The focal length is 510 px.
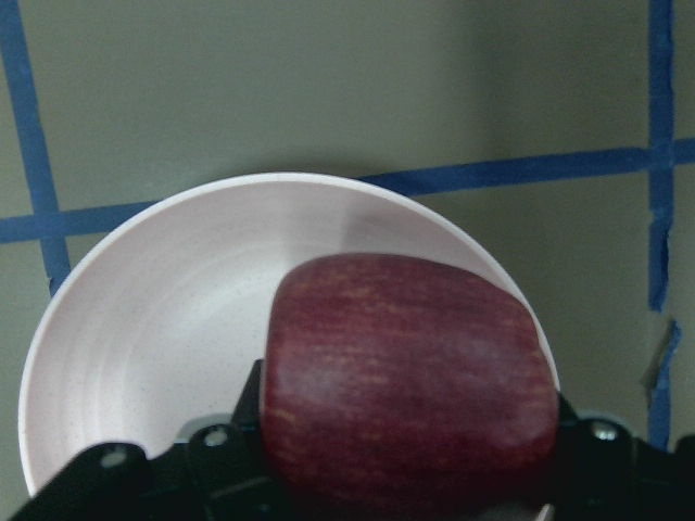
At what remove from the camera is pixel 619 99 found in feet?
0.633

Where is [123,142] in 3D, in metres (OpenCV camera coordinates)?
(-0.088, -0.044, 0.192)

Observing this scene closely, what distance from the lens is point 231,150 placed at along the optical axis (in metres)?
0.193

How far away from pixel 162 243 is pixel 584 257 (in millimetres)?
162

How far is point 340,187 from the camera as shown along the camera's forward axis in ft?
0.553

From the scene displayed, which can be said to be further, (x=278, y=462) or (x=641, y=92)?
(x=641, y=92)

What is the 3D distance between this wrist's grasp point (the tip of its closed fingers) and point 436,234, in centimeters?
5.2

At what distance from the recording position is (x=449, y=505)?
0.110 m

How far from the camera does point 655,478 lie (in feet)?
0.319

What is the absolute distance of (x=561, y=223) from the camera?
201 millimetres

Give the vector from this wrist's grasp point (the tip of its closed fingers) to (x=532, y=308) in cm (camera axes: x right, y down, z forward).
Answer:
(6.0, -1.8, 4.8)

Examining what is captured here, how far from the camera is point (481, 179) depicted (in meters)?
0.197

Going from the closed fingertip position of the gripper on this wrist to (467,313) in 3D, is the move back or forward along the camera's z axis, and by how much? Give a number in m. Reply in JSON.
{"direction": "back", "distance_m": 0.035}

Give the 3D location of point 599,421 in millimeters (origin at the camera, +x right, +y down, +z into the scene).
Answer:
(52, 35, 108)

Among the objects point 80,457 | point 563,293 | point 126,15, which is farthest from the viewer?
point 563,293

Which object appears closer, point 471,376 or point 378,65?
point 471,376

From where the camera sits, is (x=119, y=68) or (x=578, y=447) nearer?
(x=578, y=447)

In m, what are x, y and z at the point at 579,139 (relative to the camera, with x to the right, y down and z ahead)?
(0.086, -0.046, 0.195)

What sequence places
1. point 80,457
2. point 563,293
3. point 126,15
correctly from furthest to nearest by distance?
point 563,293 > point 126,15 > point 80,457

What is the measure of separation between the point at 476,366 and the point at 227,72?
140mm

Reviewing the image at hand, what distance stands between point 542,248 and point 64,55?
19.5 centimetres

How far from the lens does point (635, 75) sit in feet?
0.628

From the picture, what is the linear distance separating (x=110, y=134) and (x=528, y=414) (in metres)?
0.173

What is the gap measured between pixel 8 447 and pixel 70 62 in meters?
0.160

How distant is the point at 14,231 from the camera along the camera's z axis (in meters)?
0.197

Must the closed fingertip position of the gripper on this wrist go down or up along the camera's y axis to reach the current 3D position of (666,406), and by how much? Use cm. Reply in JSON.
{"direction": "down", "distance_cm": 2.5}

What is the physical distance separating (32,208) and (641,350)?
251 millimetres
